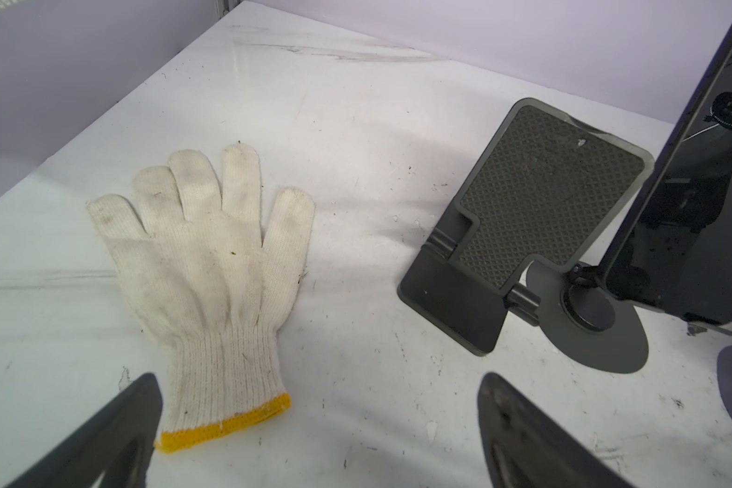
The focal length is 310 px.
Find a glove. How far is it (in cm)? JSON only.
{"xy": [209, 285], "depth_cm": 20.9}
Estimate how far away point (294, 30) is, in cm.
43.3
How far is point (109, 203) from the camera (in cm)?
24.1
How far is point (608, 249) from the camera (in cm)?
17.4
